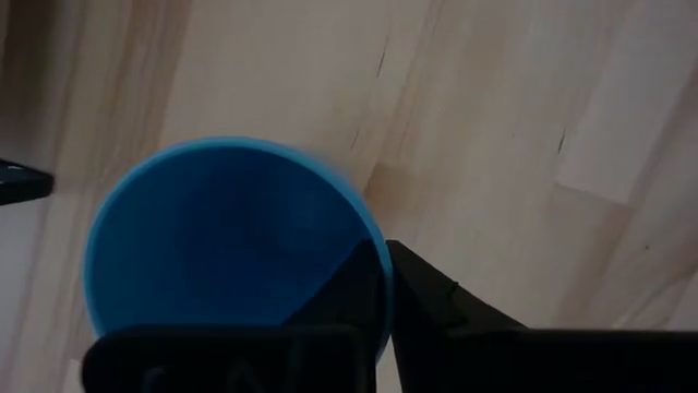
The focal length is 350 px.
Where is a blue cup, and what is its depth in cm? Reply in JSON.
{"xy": [231, 225], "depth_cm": 14.5}
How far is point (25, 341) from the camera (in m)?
0.203
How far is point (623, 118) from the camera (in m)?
0.177
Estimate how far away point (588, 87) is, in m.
0.175
